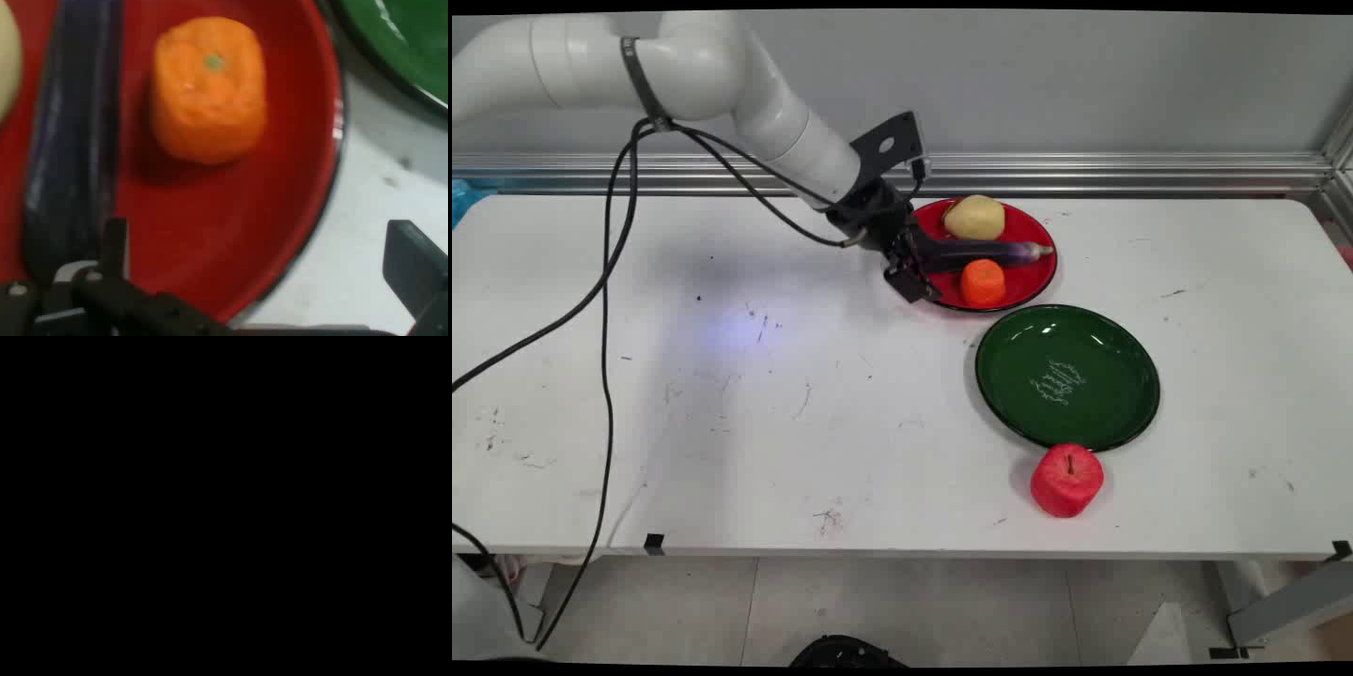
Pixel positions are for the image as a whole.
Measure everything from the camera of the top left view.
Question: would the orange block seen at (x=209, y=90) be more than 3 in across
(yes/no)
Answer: no

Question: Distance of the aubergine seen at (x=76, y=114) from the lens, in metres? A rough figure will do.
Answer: It's 0.25 m away.

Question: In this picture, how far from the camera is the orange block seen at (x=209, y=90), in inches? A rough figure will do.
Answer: 9 in.

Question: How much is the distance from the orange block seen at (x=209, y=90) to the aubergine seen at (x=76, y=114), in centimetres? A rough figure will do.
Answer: About 6 cm, straight-line.

